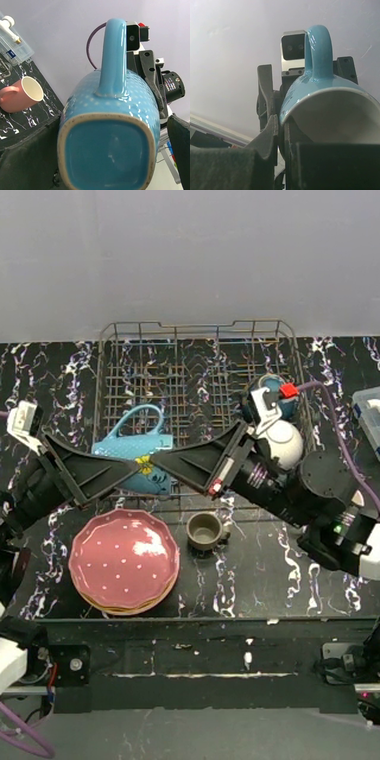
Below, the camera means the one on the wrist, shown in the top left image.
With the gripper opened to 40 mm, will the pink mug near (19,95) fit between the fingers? no
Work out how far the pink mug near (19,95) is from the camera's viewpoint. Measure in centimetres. 46.3 cm
